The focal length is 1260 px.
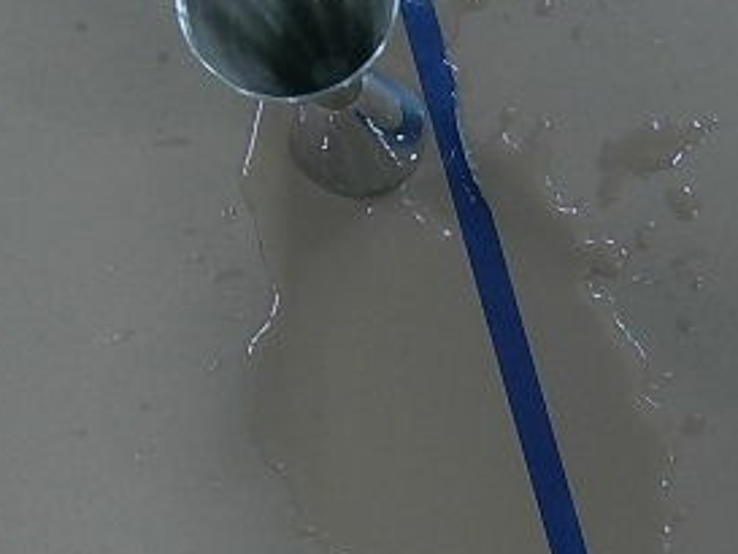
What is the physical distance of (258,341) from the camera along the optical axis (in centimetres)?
38.6

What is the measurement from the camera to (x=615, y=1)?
0.39 metres

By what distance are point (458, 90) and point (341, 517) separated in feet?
0.44

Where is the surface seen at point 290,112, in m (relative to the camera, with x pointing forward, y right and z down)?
(0.394, -0.023, -0.050)

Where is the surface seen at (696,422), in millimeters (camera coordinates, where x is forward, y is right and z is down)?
(365, 97, 43)

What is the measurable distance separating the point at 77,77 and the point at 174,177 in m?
0.04

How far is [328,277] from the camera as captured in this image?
38.6cm

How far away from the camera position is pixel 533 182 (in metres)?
0.38

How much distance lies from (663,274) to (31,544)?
20.6 cm

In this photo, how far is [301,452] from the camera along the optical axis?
37.9 centimetres

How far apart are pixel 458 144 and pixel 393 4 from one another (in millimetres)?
114

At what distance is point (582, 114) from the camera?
1.256 feet

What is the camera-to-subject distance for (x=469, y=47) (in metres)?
0.39

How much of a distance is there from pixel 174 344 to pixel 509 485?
0.11 metres

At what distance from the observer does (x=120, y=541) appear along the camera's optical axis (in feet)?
1.25

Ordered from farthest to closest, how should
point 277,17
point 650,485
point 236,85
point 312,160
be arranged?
point 312,160 > point 650,485 > point 277,17 > point 236,85

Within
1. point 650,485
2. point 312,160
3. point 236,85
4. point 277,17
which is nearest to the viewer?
point 236,85

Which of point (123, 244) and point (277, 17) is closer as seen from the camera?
point (277, 17)

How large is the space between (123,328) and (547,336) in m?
0.13

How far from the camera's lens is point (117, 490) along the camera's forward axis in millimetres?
385

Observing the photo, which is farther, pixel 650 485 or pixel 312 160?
pixel 312 160

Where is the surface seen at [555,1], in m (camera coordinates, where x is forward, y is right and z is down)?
(0.389, 0.057, -0.084)
